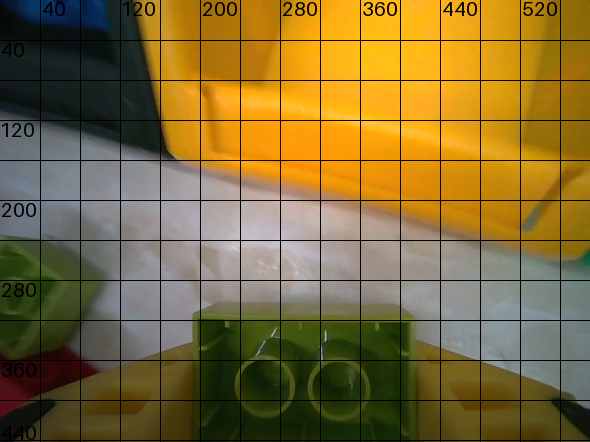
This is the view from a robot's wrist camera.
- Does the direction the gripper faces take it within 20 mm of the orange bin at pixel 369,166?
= No
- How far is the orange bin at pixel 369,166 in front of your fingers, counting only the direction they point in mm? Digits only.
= 24
